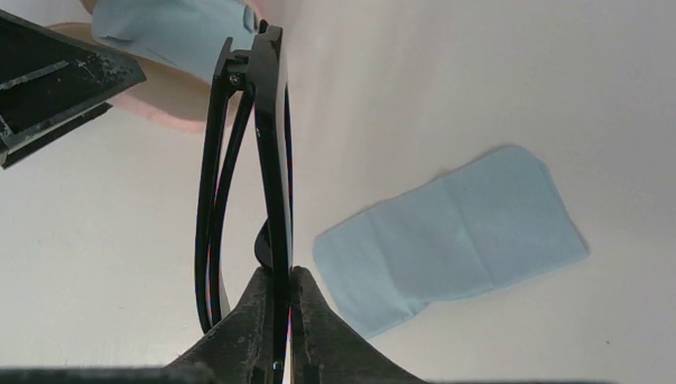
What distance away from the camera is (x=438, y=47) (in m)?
0.290

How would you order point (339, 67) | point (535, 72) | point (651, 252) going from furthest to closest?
1. point (339, 67)
2. point (535, 72)
3. point (651, 252)

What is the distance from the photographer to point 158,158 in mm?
322

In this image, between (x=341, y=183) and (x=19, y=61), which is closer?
(x=19, y=61)

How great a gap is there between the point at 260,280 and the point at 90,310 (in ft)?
0.848

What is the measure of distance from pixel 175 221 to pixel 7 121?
0.423 feet

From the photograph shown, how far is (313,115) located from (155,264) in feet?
0.478

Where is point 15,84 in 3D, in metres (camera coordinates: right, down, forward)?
(-0.147, -0.049, 0.207)

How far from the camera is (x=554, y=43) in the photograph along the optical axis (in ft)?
0.909

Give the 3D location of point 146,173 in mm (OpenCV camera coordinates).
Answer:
(-133, -13, 323)

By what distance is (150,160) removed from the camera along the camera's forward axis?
323mm

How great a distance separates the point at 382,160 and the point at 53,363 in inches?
10.90

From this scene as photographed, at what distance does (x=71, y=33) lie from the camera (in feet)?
1.069

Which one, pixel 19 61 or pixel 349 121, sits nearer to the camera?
pixel 19 61

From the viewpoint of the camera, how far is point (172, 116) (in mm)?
316

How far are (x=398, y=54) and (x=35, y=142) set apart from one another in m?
0.221

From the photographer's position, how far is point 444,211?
27.8 cm

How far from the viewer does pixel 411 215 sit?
281 mm

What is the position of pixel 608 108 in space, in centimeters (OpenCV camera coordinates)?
(14.0, -4.3, 26.8)

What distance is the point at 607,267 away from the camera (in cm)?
25.9

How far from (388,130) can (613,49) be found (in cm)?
12.2

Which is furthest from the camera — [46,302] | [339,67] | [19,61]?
[46,302]

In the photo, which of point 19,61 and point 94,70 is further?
point 94,70
